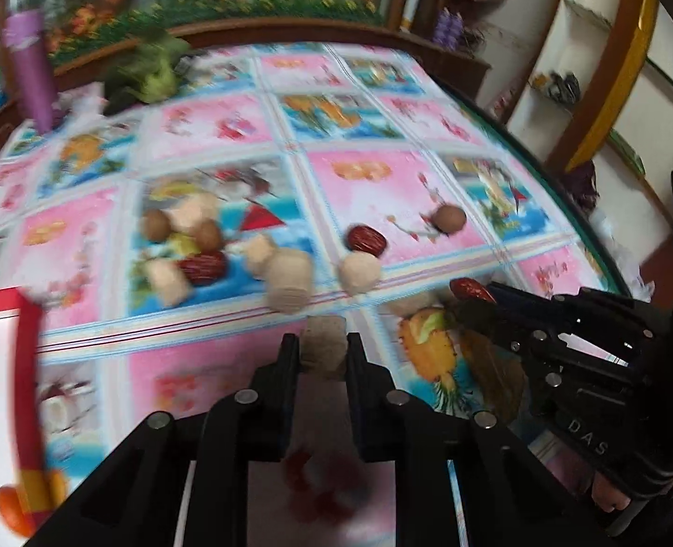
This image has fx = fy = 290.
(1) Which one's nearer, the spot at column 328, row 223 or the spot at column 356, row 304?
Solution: Closer: the spot at column 356, row 304
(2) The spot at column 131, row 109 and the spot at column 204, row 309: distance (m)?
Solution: The distance is about 0.322 m.
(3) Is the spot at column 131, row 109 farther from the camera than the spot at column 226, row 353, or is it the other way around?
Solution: It's the spot at column 131, row 109.
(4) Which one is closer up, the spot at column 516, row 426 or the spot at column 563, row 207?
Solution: That's the spot at column 516, row 426.
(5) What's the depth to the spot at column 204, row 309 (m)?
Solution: About 0.149 m.
